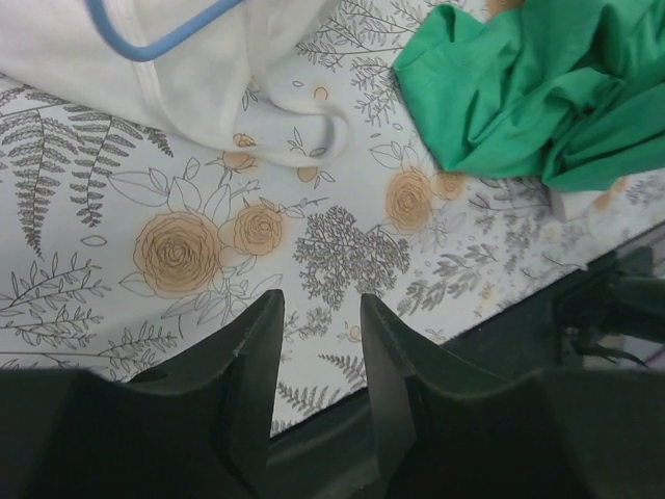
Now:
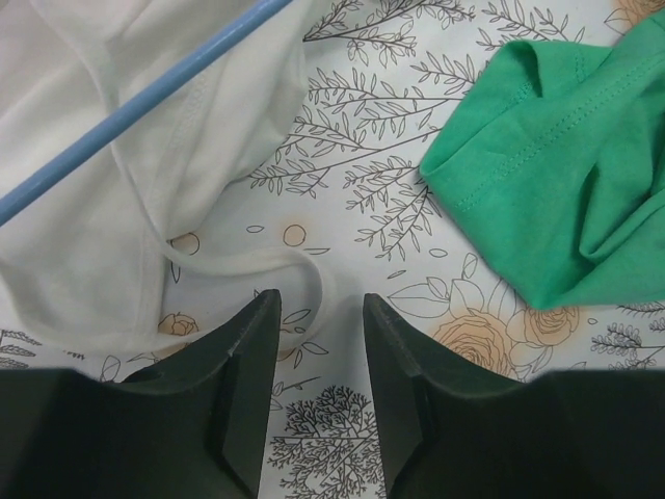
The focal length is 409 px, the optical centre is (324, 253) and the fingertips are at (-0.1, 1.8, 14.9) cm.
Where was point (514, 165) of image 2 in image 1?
[440, 79]
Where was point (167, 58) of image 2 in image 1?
out of view
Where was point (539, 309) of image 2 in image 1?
[446, 171]
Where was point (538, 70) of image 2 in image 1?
[454, 25]
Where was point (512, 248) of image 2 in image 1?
[437, 130]
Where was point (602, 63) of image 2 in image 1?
[481, 32]
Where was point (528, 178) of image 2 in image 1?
[447, 87]
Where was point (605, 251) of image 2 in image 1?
[480, 139]
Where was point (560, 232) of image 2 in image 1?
[460, 125]
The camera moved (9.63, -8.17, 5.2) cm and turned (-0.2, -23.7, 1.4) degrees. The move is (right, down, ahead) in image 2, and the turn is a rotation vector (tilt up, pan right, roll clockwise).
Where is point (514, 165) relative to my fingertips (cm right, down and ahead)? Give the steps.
Match in image 1: (440, 79)
Lens distortion: small
Without the rotation = (440, 79) rotated by (0.2, 23.7, -1.4) degrees = (656, 29)
Disparity in x = 656 - 514 = 142 px
Pixels from centre = 656 - 324 = 332 px
Depth = (focal length · move right - pixels from centre · move ahead) / disparity = (409 · 9.63 - 332 · 5.2) / 142 = (3938.67 - 1726.4) / 142 = 2212.27 / 142 = 15.6 cm
Right of the camera = (x - centre x) · depth / focal length = (514 - 324) · 15.6 / 409 = 7.2 cm
Down from the camera = (y - centre y) · depth / focal length = (165 - 253) · 15.6 / 409 = -3.4 cm
From the fingertips = (right, down, depth) - fingertips = (7.2, -3.4, 15.6) - (-0.1, 1.8, 14.9) = (7.3, -5.2, 0.7) cm
Is that point where the fingertips would close? no
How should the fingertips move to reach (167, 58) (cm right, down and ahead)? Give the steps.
Match in image 1: out of view, so can't triangulate
Depth ≈ 13.4 cm
Right of the camera = (x - centre x) · depth / focal length = (167 - 324) · 13.4 / 409 = -5.1 cm
Down from the camera = (y - centre y) · depth / focal length = (58 - 253) · 13.4 / 409 = -6.4 cm
From the fingertips = (right, down, depth) - fingertips = (-5.1, -6.4, 13.4) - (-0.1, 1.8, 14.9) = (-5.0, -8.2, -1.5) cm
Is that point where the fingertips would close? no
